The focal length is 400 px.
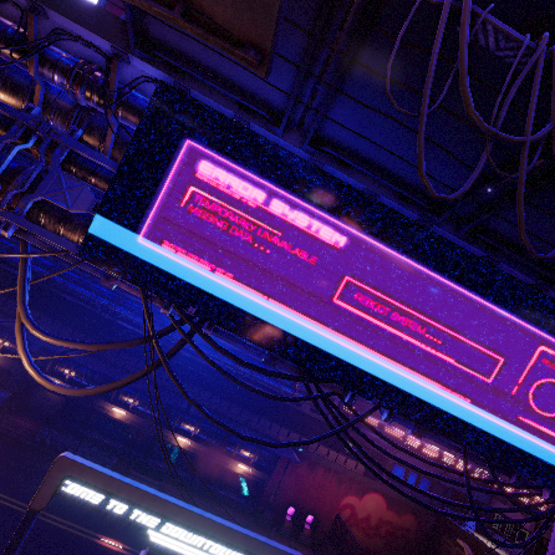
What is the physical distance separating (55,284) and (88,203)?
22.4 metres

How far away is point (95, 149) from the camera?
33.4ft

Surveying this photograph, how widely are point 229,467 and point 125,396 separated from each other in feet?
31.0

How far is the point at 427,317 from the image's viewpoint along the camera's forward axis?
376 inches

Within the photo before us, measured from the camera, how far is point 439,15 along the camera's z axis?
17.6ft

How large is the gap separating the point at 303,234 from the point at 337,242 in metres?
0.84

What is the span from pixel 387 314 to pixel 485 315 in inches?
97.0

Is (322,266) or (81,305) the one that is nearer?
(322,266)

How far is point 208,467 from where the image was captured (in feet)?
100

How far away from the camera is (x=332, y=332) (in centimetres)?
956

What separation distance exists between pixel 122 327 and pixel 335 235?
83.8 ft

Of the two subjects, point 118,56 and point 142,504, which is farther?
point 118,56

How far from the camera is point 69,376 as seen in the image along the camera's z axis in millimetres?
29769

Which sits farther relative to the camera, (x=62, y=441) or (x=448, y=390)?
(x=62, y=441)

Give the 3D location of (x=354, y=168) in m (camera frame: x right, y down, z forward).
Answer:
(1.84, -2.59, 9.38)

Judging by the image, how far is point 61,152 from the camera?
959 cm

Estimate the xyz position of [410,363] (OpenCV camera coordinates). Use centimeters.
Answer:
(329, 213, 970)

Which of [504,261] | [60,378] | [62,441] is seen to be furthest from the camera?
[60,378]

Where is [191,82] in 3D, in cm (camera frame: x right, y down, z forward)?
(-193, -440, 904)

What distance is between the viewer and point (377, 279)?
30.9ft

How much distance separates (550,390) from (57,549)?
1985 centimetres

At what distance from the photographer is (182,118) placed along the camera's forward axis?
8.88m

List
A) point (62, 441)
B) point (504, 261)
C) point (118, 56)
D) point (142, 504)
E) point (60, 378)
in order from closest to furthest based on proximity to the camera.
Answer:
point (142, 504) → point (118, 56) → point (504, 261) → point (62, 441) → point (60, 378)
